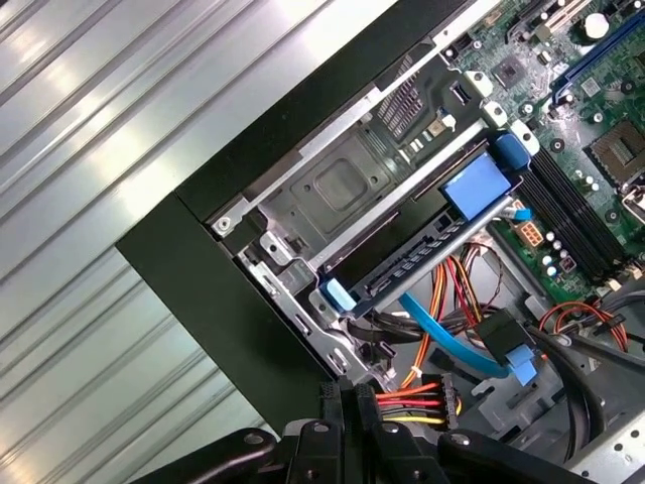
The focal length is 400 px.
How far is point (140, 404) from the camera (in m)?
0.351
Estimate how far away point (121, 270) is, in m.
0.347
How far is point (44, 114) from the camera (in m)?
0.338
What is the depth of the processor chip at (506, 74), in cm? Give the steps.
Real size ≈ 2.3 cm
Opposite edges: (498, 81), (520, 63)
Apparent size = sqrt((520 - 498)^2 + (81 - 63)^2) = 28 px
Distance from the camera = focal length * real size / apparent size = 400 * 2.3 / 28 = 32.9 cm
